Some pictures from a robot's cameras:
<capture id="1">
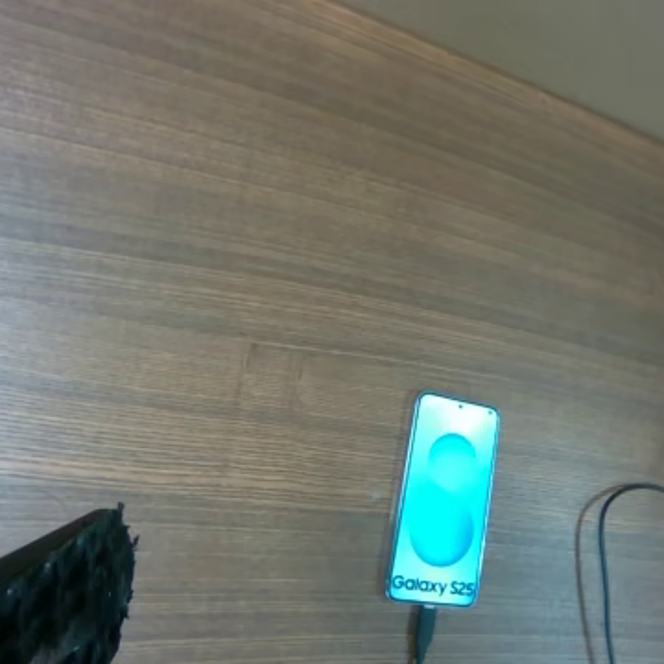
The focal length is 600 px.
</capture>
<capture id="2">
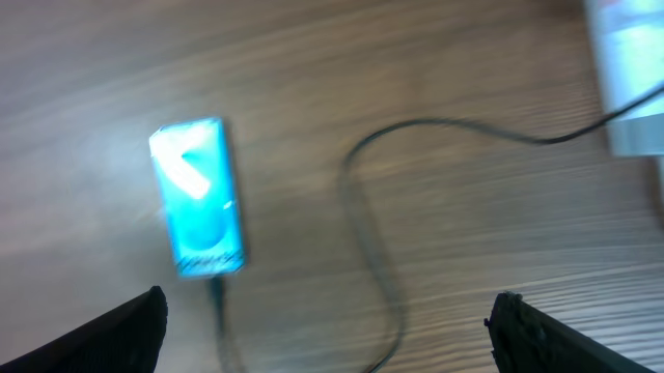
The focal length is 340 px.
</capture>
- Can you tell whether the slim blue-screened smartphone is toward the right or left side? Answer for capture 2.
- left
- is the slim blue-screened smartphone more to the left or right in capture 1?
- right
